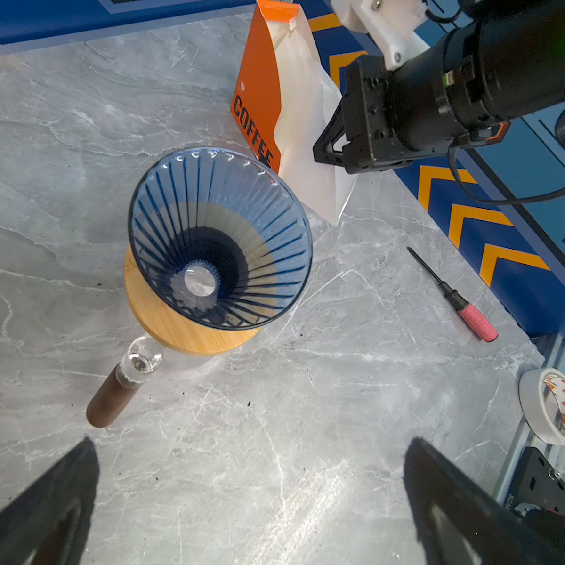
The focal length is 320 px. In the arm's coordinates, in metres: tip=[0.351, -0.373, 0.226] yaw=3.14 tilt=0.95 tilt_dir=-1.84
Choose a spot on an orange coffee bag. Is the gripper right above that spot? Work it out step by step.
Orange coffee bag: pixel (256, 98)
Spot straight below the gripper: (167, 443)
Offset right in the image ≈ 0.058 m
Offset up in the image ≈ 0.342 m
Image right, in the arm's axes = (cos(yaw), sin(yaw)) = (cos(3.14), sin(3.14)) = (-1.000, 0.002)
Image up, in the arm's axes = (-sin(yaw), cos(yaw)) = (-0.002, -1.000)
Move = offset right · image right + offset up · image up = 0.058 · (-1.000, 0.002) + 0.342 · (-0.002, -1.000) = (-0.059, -0.342) m
Goal = tip + move = (0.351, -0.373) + (-0.059, -0.342) = (0.292, -0.715) m
Distance to move = √((-0.059)² + (-0.342)²) = 0.347 m
Lined up (within 0.02 m)? 0.347 ≥ 0.02, so no
